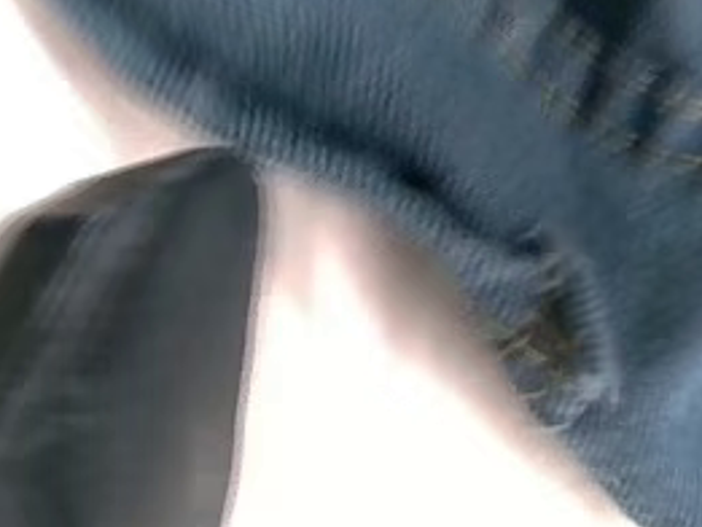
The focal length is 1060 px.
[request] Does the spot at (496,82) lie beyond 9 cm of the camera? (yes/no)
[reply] yes
